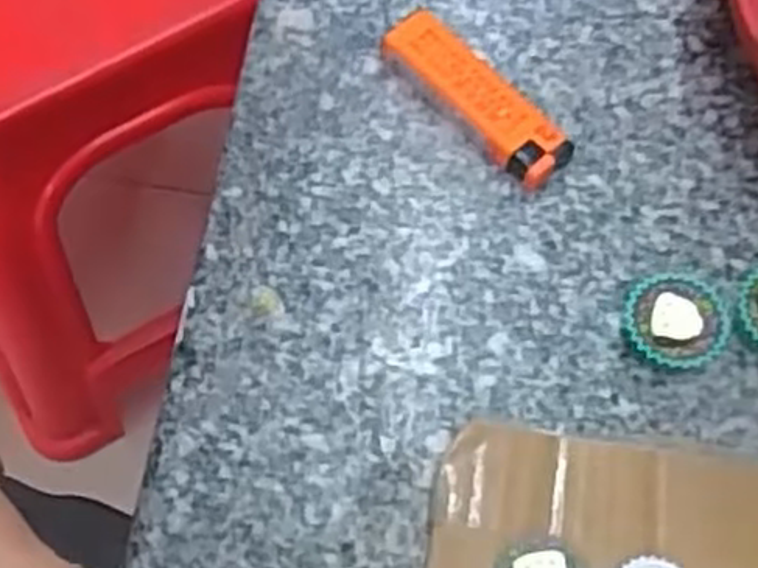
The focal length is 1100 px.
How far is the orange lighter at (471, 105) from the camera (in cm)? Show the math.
Edges: (400, 21), (554, 173)
Physical size ≈ 7.9 cm
Apparent size = √((554 − 400)² + (173 − 21)²) = 216 px
Depth = focal length × physical size / apparent size = 1100 × 7.9 / 216 = 40.2 cm
